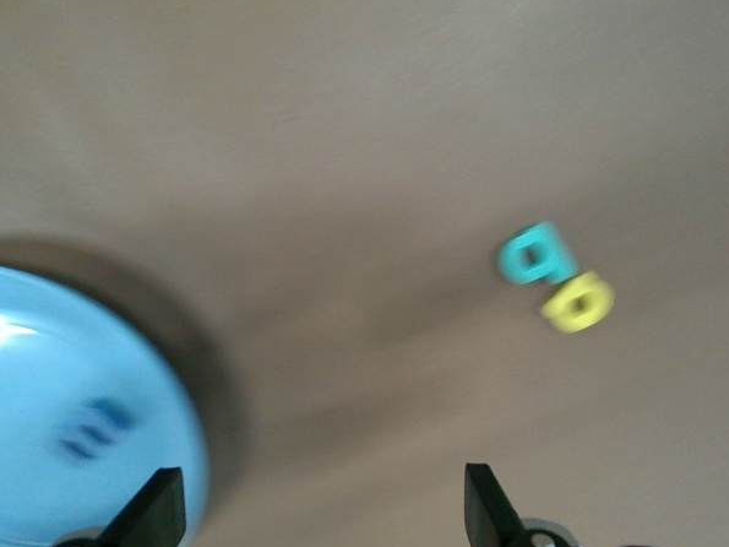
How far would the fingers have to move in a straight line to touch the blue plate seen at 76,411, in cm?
15.6 cm.
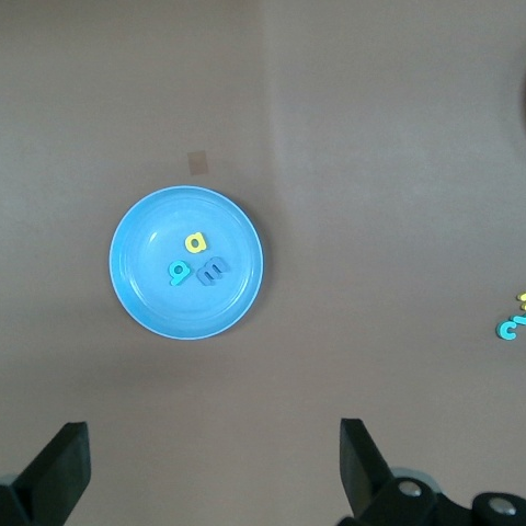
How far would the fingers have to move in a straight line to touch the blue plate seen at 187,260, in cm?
40.9 cm.
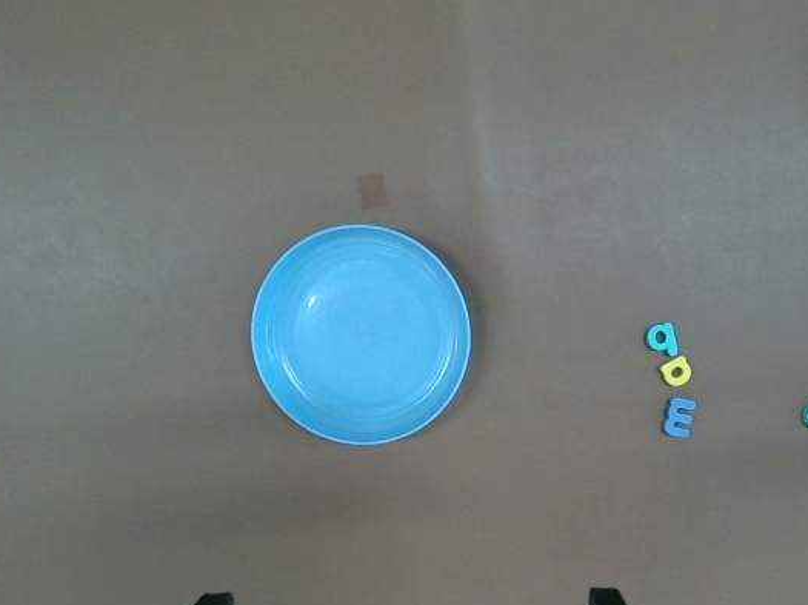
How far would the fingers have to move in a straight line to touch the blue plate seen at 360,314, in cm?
41.1 cm.
